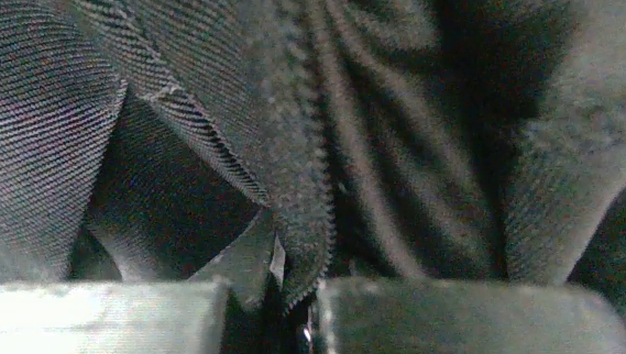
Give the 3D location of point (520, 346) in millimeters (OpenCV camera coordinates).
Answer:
(14, 11, 33)

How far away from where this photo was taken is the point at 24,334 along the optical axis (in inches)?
1.26

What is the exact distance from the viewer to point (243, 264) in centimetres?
8.9

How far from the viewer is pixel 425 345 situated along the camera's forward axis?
32 mm

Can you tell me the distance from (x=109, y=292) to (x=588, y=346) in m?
0.033

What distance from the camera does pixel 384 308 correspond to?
3.4 cm

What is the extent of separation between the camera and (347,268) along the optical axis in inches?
3.54

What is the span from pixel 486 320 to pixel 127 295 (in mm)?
25

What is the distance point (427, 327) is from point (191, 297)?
1.7cm

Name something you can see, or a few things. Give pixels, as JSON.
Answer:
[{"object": "black fabric", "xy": [307, 241]}]

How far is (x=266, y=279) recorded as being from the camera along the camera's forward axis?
83 millimetres

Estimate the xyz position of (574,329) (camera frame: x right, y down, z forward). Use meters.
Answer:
(0.018, 0.010, 0.033)

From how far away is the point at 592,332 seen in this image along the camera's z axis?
0.033m

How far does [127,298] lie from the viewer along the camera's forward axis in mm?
34

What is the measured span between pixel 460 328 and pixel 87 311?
2.6 cm
